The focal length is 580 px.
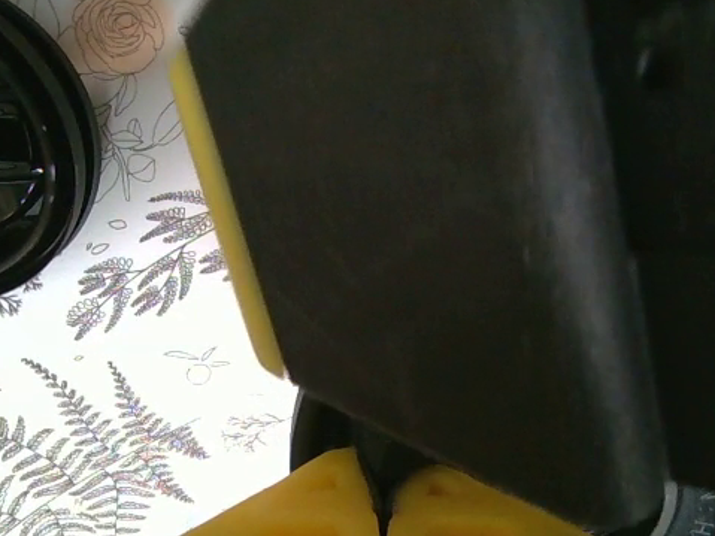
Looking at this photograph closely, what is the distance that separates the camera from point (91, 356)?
20.2 cm

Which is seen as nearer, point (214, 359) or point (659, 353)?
point (659, 353)

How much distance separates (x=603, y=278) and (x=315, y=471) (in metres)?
0.058

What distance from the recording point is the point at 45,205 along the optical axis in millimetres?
159

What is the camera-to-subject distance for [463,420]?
48 millimetres

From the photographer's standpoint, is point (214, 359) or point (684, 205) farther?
point (214, 359)

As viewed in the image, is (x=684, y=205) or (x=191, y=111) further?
(x=191, y=111)

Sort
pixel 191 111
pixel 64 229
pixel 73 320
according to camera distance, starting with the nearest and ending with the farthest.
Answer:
1. pixel 191 111
2. pixel 64 229
3. pixel 73 320

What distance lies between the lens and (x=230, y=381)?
8.19 inches

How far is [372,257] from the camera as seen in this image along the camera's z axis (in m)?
0.049

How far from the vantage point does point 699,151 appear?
0.037 m

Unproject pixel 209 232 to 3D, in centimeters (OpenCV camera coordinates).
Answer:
(-4.9, -1.2, 19.7)

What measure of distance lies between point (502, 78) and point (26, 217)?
0.173m

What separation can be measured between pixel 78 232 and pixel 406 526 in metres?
0.151

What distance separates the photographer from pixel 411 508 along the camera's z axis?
7.3cm

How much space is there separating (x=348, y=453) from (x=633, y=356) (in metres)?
0.059

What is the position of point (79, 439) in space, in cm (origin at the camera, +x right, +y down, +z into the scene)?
(-9.9, 6.1, 20.8)

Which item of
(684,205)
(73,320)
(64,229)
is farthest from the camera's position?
(73,320)

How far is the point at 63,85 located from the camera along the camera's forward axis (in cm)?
15.9

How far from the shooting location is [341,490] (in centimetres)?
7.8

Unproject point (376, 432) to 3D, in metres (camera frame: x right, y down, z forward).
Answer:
(0.003, 0.024, 0.086)

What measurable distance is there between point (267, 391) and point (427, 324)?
172 mm
